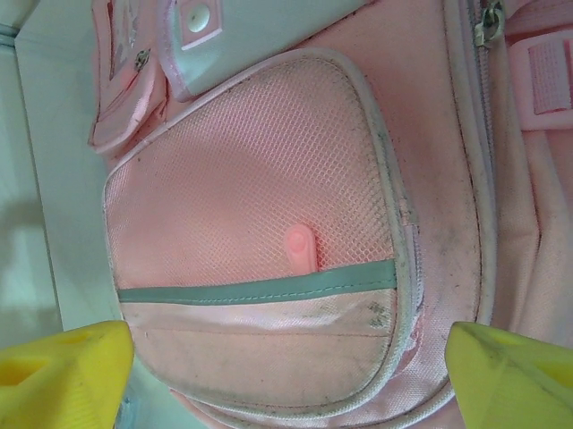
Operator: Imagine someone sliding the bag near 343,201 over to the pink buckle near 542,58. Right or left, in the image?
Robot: Right
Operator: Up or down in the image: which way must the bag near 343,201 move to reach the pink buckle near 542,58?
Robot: Up
